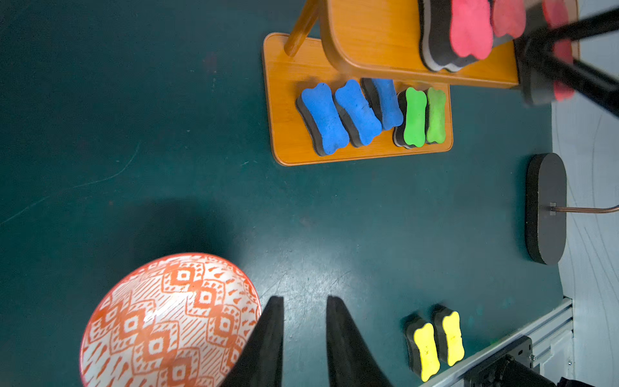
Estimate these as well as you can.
The sideways and vertical offset from the gripper's axis to the orange patterned bowl at (x=171, y=325) is twelve centimetres to the left and ten centimetres down.
Projected onto the approach axis, the distance from the fingertips to the orange patterned bowl at (x=171, y=325) comes to six centimetres.
